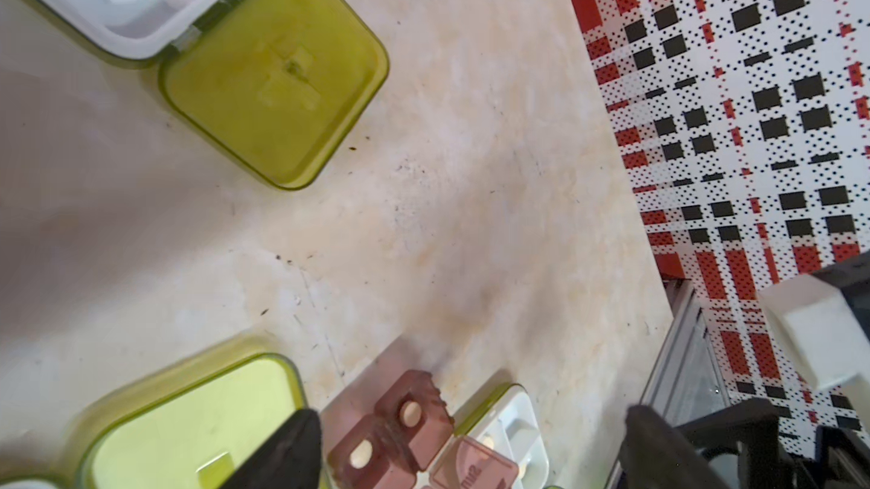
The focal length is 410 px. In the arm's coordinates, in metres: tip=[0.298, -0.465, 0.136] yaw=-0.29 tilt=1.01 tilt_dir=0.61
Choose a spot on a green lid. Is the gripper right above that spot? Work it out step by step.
Green lid: pixel (278, 79)
Going straight down, the gripper lands at: (278, 376)
Error right in the picture ≈ -0.016 m
Error up in the picture ≈ 0.126 m
Picture right, in the arm's axes = (cos(yaw), sin(yaw)) = (cos(-0.29), sin(-0.29)) = (0.958, -0.286)
Picture up, in the arm's axes = (-sin(yaw), cos(yaw)) = (0.286, 0.958)
Move = error right × picture right + error up × picture up = -0.016 × (0.958, -0.286) + 0.126 × (0.286, 0.958) = (0.021, 0.125) m
Target = tip + move = (0.298, -0.465) + (0.021, 0.125) = (0.319, -0.340) m
Length of the move = √(0.021² + 0.125²) = 0.127 m
Lined up (within 0.02 m)? 0.127 ≥ 0.02, so no
